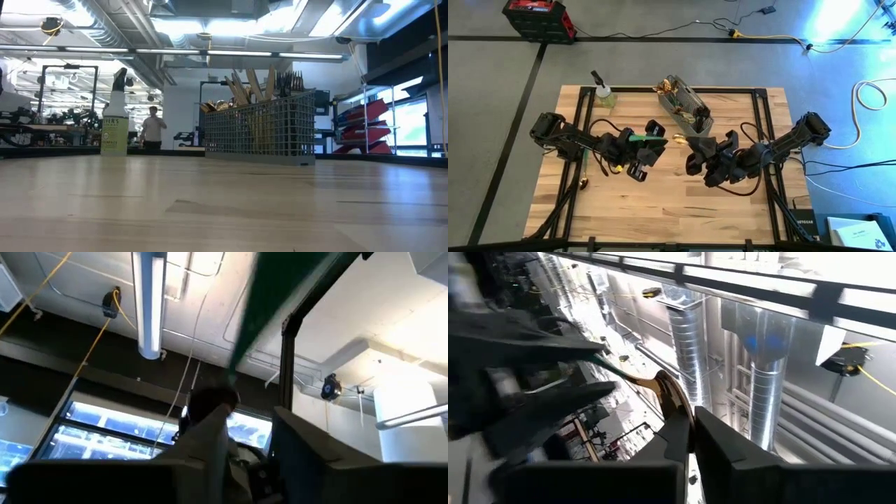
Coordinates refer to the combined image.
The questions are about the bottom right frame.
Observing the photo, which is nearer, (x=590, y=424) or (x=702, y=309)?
(x=702, y=309)

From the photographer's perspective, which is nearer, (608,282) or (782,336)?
(782,336)

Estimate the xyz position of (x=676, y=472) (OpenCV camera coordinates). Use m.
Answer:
(0.001, 0.015, 0.034)

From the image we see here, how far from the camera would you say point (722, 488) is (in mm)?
65

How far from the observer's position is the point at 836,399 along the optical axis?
1.99 metres

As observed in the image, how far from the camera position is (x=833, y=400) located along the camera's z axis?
202.0 cm

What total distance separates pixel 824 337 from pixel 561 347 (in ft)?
5.83

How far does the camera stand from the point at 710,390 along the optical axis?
364.7cm

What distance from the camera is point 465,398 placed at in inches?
5.37

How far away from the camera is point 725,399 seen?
3.43m

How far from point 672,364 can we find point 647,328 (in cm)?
82.3

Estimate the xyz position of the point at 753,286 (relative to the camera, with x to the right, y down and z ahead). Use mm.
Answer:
(474, -520, 1301)

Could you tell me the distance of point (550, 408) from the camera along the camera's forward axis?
0.14 meters

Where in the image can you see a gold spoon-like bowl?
[668,394]

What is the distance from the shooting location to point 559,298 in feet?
14.65

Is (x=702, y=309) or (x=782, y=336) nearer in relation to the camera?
(x=782, y=336)

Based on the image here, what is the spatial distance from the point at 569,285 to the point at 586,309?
558mm

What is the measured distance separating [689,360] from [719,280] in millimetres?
1692
